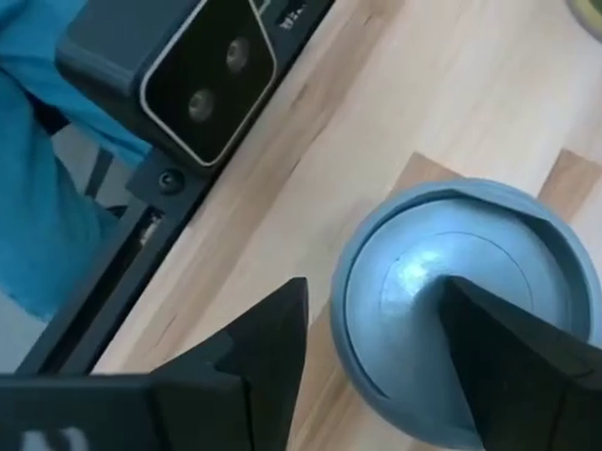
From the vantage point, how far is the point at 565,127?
101mm

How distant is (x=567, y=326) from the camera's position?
8.7cm

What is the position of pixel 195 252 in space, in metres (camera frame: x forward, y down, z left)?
(0.109, 0.007, 0.027)

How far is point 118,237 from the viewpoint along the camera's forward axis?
11.2 cm

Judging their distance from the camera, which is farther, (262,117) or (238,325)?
(262,117)

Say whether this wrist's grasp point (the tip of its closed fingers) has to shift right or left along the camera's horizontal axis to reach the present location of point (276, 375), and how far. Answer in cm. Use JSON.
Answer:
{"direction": "left", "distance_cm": 2.6}

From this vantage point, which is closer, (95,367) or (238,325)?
(238,325)

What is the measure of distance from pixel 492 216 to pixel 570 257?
0.02 meters

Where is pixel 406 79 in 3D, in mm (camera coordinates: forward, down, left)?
(108, -39, -29)

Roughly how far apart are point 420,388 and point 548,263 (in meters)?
0.04

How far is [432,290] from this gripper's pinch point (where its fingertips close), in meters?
0.02

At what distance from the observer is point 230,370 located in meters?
0.06

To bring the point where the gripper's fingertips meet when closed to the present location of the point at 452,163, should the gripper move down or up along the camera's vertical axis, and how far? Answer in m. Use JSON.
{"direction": "up", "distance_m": 0.036}

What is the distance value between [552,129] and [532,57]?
21 millimetres

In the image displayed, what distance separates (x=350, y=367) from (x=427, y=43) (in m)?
0.09

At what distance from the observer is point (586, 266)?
0.276 feet

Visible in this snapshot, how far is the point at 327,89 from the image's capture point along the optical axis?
0.362 feet

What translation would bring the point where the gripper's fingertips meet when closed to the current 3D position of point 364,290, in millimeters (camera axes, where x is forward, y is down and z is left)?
(-14, -5, 6)

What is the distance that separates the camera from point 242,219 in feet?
0.36

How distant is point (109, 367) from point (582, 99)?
0.14m

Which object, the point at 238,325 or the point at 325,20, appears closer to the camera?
the point at 238,325

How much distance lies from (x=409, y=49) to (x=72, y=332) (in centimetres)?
11.7

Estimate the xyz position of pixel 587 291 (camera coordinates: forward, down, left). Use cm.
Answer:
(8.4, 1.4, -6.3)

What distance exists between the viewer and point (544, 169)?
0.10 metres

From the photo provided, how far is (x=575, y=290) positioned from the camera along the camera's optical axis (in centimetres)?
8.6
